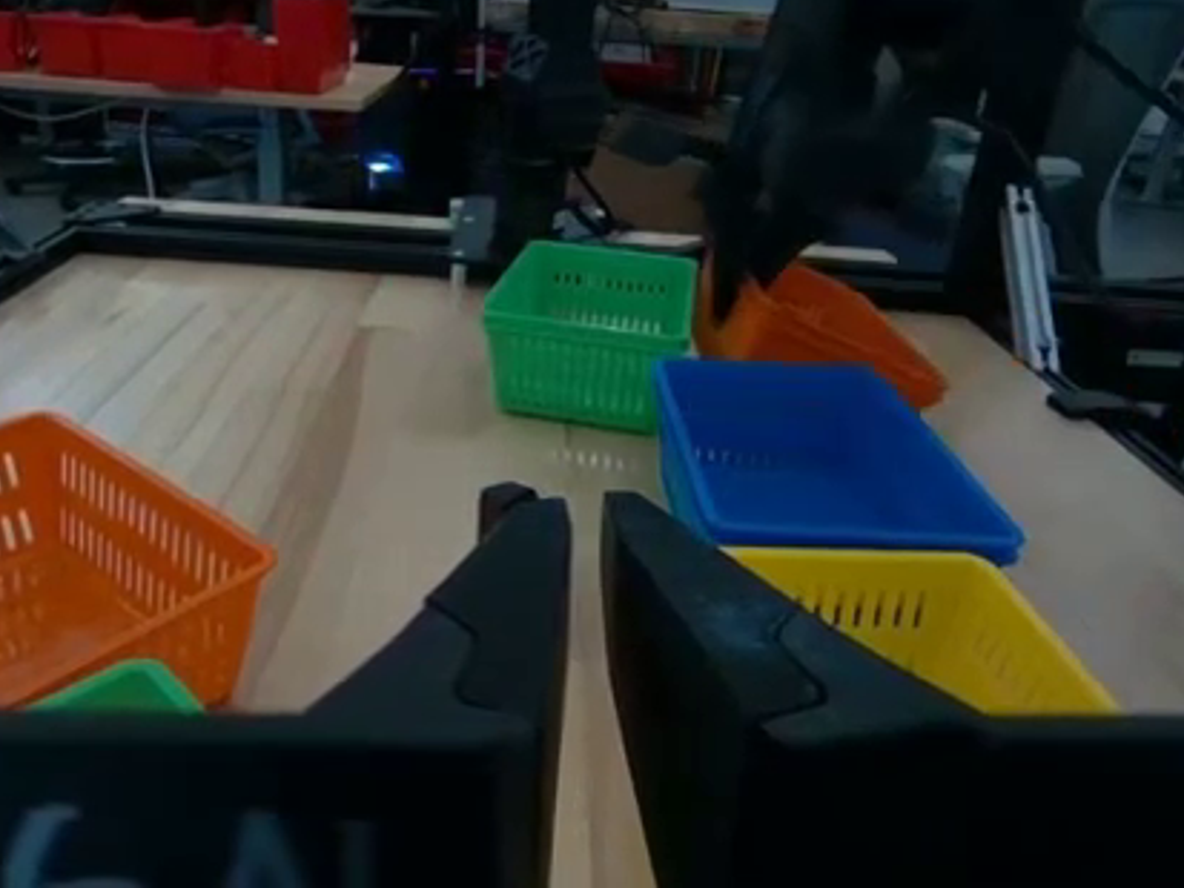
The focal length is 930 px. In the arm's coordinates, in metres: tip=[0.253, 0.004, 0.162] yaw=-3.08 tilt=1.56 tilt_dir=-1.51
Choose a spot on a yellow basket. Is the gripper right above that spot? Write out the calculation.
Yellow basket: at (924, 605)
Where the gripper would land: below the image
Error right in the image ≈ 0.137 m
Error up in the image ≈ 0.175 m
Image right, in the arm's axes = (cos(yaw), sin(yaw)) = (cos(-3.08), sin(-3.08)) = (-0.998, -0.062)
Image up, in the arm's axes = (-sin(yaw), cos(yaw)) = (0.062, -0.998)
Move = error right × image right + error up × image up = 0.137 × (-0.998, -0.062) + 0.175 × (0.062, -0.998) = (-0.126, -0.183) m
Target = tip + move = (0.253, 0.004) + (-0.126, -0.183) = (0.127, -0.179) m
Length of the move = √((-0.126)² + (-0.183)²) = 0.222 m
Lined up (within 0.02 m)? 0.222 ≥ 0.02, so no
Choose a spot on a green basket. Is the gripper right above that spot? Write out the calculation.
Green basket: at (560, 348)
Where the gripper would land: below the image
Error right in the image ≈ 0.020 m
Error up in the image ≈ 0.400 m
Image right, in the arm's axes = (cos(yaw), sin(yaw)) = (cos(-3.08), sin(-3.08)) = (-0.998, -0.062)
Image up, in the arm's axes = (-sin(yaw), cos(yaw)) = (0.062, -0.998)
Move = error right × image right + error up × image up = 0.020 × (-0.998, -0.062) + 0.400 × (0.062, -0.998) = (0.005, -0.400) m
Target = tip + move = (0.253, 0.004) + (0.005, -0.400) = (0.258, -0.396) m
Length of the move = √(0.005² + (-0.400)²) = 0.400 m
Lined up (within 0.02 m)? 0.400 ≥ 0.02, so no
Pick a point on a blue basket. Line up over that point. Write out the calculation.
Blue basket: at (804, 459)
Where the gripper would land: below the image
Error right in the image ≈ 0.147 m
Error up in the image ≈ 0.343 m
Image right, in the arm's axes = (cos(yaw), sin(yaw)) = (cos(-3.08), sin(-3.08)) = (-0.998, -0.062)
Image up, in the arm's axes = (-sin(yaw), cos(yaw)) = (0.062, -0.998)
Move = error right × image right + error up × image up = 0.147 × (-0.998, -0.062) + 0.343 × (0.062, -0.998) = (-0.125, -0.351) m
Target = tip + move = (0.253, 0.004) + (-0.125, -0.351) = (0.128, -0.347) m
Length of the move = √((-0.125)² + (-0.351)²) = 0.373 m
Lined up to begin with (within 0.02 m)? 0.373 ≥ 0.02, so no
